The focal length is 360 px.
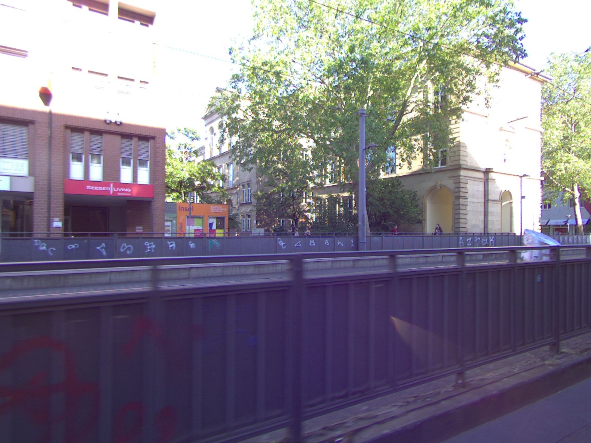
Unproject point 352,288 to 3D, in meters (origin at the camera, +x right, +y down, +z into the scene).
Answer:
(1.34, 1.52, 8.65)

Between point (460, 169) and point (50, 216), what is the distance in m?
28.6

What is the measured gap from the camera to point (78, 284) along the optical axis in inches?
340

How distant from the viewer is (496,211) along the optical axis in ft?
106

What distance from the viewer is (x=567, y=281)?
11.9 ft

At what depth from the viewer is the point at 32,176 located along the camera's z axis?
1744 centimetres

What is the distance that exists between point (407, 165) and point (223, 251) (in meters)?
25.2

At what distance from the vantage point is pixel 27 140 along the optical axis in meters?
17.5

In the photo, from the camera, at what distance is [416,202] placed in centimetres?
3294

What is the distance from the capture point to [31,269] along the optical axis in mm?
8717

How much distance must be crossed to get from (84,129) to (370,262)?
15.9m

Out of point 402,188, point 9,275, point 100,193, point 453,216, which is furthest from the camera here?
point 402,188

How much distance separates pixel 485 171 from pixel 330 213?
14.0 metres

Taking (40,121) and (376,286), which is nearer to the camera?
(376,286)

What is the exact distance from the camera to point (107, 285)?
8646 mm

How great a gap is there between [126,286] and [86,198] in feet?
56.1

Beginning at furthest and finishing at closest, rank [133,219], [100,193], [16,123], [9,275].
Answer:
[133,219] → [100,193] → [16,123] → [9,275]

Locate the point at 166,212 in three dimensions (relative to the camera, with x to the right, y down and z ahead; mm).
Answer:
(-8555, -599, 23965)

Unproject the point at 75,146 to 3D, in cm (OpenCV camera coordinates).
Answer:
(-1145, -375, 1868)

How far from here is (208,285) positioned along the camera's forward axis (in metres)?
8.78

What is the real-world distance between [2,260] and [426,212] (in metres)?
30.2

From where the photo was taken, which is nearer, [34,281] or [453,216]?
[34,281]

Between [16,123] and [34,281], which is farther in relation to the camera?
[16,123]
